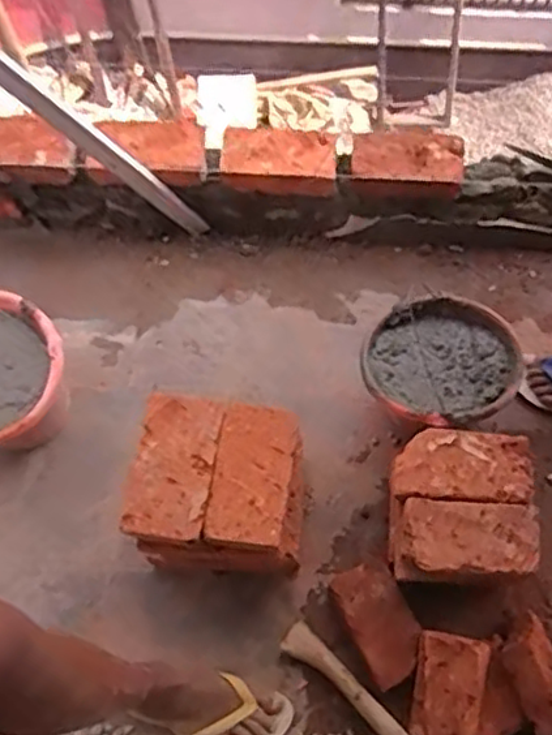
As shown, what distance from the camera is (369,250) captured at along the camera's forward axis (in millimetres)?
1496

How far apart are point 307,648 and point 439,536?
285mm

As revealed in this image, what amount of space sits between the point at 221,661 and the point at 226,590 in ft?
0.412

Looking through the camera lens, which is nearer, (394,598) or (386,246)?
(394,598)

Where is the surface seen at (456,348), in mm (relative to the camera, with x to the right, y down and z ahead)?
(298, -28, 1248)

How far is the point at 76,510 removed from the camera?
1.298 metres

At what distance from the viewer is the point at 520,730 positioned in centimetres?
102.0

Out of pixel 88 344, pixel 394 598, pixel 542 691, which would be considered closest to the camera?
pixel 542 691

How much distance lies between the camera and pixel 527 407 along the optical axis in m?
1.324

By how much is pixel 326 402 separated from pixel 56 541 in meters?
0.507

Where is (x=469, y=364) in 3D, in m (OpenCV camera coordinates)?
(0.317, -0.003, 1.234)

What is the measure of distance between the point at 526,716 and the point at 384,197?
913 millimetres

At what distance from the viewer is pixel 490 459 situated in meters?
1.070

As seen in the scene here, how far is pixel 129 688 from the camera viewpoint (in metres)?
0.901

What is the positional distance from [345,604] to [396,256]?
692 mm

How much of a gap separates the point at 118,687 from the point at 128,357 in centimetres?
68.3

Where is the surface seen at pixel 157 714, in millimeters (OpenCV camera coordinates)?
(-175, 507, 1071)

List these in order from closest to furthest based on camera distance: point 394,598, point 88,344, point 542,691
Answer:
point 542,691, point 394,598, point 88,344

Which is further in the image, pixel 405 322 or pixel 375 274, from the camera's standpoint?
pixel 375 274

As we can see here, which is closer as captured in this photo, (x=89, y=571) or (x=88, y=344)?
(x=89, y=571)

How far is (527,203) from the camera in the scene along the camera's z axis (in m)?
1.438

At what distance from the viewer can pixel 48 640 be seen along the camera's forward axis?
0.742 metres

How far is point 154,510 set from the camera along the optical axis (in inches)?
40.36
